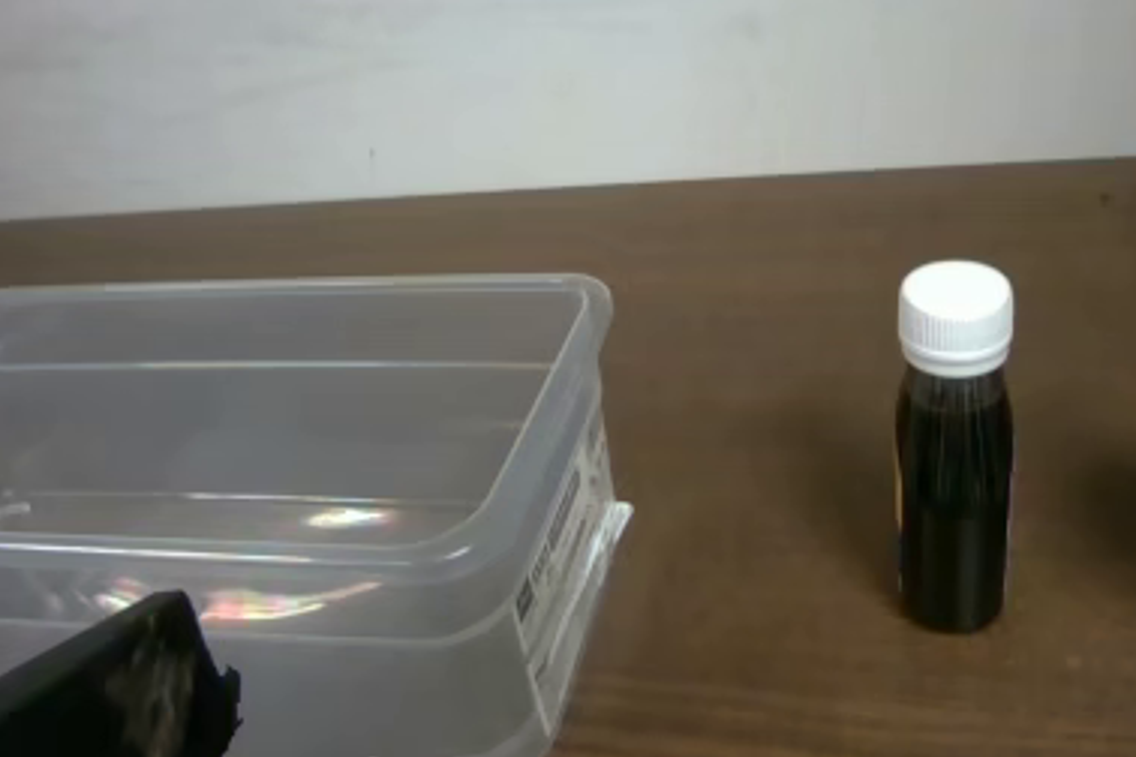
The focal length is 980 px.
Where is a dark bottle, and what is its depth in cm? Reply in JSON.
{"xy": [960, 304], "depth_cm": 25.6}
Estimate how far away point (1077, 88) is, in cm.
57.4
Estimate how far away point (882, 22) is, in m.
0.575
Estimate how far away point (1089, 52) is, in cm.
56.3
